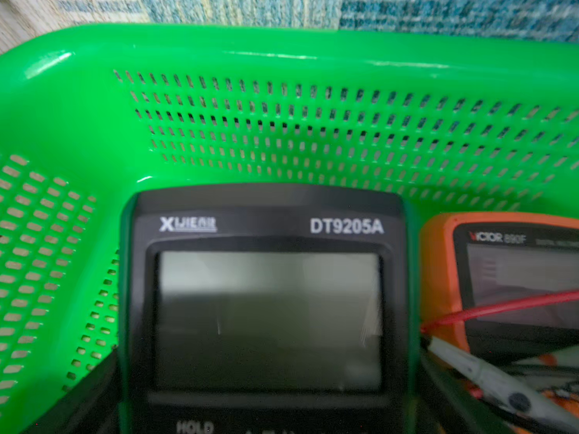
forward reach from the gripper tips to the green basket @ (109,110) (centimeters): 10.3
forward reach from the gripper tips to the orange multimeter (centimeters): 3.6
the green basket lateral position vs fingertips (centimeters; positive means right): -9.8
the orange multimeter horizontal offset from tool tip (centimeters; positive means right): +10.4
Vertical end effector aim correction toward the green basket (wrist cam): up
